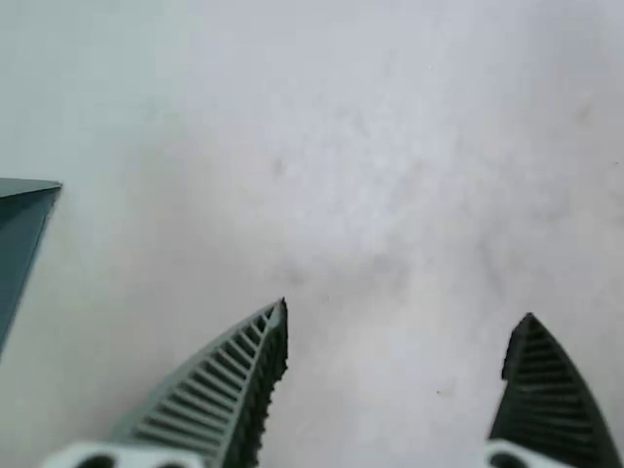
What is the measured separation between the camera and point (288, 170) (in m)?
0.182

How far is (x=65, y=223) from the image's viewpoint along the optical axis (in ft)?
0.607

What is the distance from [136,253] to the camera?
0.178 metres

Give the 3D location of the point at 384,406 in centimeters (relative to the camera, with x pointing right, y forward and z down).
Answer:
(2.9, 15.4, 6.1)

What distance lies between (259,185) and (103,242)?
0.067 metres

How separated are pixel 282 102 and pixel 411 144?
0.058 metres

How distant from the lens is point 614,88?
6.97 inches

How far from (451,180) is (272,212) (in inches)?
2.82

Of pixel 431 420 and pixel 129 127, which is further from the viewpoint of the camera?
pixel 129 127

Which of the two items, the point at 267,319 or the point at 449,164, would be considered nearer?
the point at 267,319

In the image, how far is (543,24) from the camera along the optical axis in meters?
0.188

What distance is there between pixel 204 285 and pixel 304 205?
50 millimetres

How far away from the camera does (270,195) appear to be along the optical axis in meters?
0.180

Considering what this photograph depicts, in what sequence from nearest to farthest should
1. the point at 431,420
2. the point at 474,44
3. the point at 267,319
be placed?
the point at 267,319, the point at 431,420, the point at 474,44

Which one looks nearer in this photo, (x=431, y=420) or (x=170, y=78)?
(x=431, y=420)

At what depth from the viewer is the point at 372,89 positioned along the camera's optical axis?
0.189 meters

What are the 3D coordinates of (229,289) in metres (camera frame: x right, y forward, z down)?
(-0.028, 0.170, 0.023)

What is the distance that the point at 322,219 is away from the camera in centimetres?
17.5

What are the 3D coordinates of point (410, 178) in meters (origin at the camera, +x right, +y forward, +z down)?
(0.043, 0.176, -0.020)

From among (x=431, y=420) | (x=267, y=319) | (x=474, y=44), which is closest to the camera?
(x=267, y=319)

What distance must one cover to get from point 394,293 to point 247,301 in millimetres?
55

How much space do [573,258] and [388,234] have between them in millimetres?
66

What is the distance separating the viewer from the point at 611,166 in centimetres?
16.9
